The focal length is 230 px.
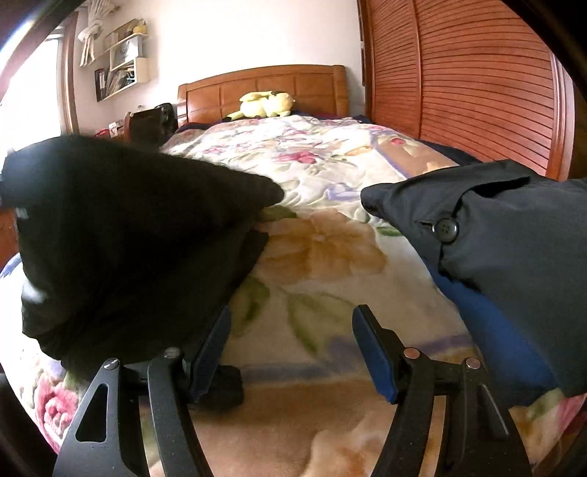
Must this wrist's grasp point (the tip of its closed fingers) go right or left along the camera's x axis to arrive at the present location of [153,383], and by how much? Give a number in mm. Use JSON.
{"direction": "left", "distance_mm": 44}

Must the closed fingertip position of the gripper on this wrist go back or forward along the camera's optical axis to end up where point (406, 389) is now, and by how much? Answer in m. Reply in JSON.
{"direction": "back", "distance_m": 0.075}

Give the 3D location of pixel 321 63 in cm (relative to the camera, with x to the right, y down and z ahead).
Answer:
(23.5, -150.9, 135.9)

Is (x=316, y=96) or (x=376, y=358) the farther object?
(x=316, y=96)

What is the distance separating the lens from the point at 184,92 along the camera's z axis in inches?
55.03

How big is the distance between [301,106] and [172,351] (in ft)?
6.06

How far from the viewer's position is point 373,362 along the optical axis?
0.262 feet

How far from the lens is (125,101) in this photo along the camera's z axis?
4.393ft

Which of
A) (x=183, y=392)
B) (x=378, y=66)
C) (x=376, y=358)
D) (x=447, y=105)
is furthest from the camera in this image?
(x=378, y=66)

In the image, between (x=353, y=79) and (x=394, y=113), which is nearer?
(x=394, y=113)

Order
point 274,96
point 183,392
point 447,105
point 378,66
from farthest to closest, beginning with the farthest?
1. point 274,96
2. point 378,66
3. point 447,105
4. point 183,392

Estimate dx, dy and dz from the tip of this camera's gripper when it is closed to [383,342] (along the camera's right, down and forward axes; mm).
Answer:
(34, 0, -51)

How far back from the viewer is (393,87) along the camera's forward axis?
2.853 ft

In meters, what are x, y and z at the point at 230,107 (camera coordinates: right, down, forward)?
(-0.493, -1.125, 1.485)

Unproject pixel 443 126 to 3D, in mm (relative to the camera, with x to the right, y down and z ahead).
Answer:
(553, -451, 601)

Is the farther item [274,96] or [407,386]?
[274,96]

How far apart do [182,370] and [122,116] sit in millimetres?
2492

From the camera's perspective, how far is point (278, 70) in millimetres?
1371

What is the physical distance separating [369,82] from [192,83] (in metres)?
1.39

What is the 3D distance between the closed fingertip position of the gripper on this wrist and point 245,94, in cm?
185.7

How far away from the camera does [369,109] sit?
4.100ft

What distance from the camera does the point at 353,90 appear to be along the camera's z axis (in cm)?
149.3

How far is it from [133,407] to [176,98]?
2.18 m

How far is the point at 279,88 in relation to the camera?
56.56 inches

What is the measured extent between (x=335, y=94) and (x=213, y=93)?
0.99 meters

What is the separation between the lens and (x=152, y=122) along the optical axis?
3.776ft

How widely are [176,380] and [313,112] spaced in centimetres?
186.1
